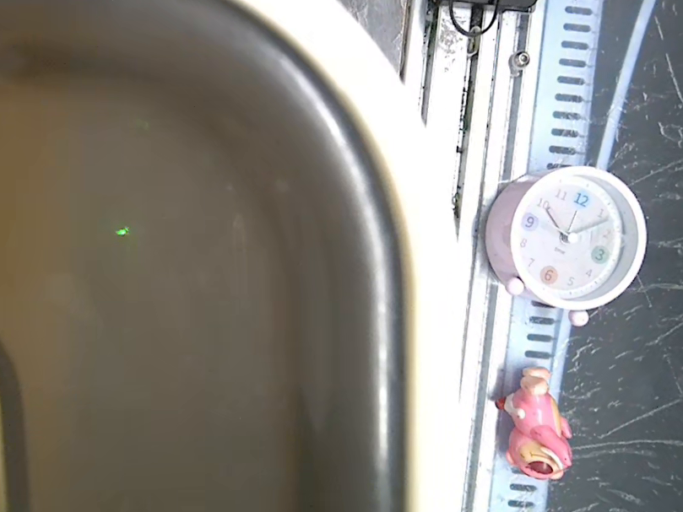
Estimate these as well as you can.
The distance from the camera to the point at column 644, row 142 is 0.43 m.
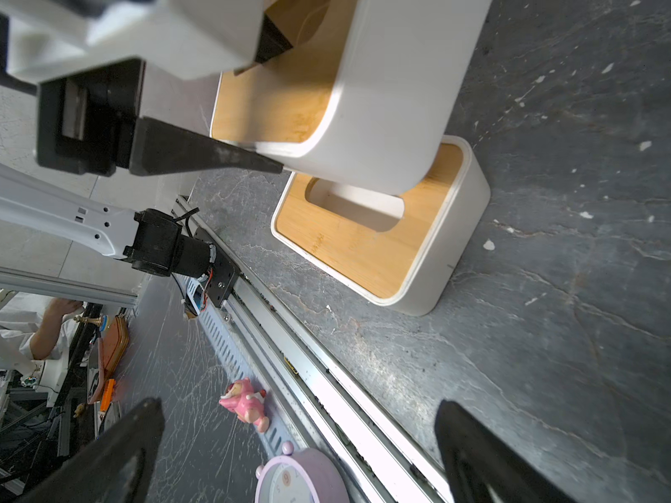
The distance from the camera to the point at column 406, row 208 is 0.21 m.
